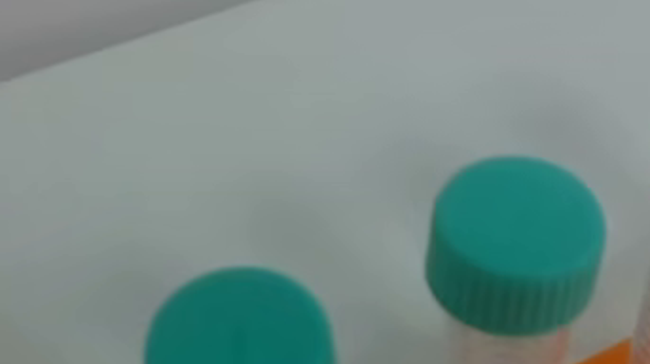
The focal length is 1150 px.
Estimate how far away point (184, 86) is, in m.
0.333
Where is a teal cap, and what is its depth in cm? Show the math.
Position in the image: (516, 228)
Opposite edges: (430, 234), (599, 258)
Size in pixels = √((599 − 430)² + (258 − 234)²) = 171 px
Physical size ≈ 1.9 cm
Distance from the camera = focal length × physical size / size in pixels = 1150 × 1.9 / 171 = 12.8 cm
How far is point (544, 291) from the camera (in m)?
0.129
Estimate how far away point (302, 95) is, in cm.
33.0
